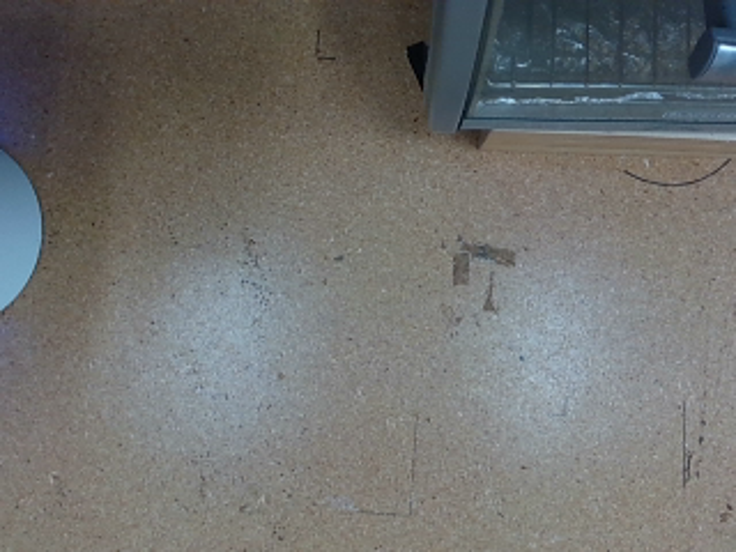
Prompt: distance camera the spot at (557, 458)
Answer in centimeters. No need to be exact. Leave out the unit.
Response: 51

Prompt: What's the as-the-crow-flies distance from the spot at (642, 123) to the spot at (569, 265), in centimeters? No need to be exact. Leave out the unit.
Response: 12

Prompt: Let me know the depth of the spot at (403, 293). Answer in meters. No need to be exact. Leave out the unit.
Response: 0.51

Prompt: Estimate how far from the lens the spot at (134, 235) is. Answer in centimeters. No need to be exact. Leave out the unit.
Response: 51

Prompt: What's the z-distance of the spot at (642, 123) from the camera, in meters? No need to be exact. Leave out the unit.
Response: 0.43

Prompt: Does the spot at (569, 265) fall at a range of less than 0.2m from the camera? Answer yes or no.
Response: no

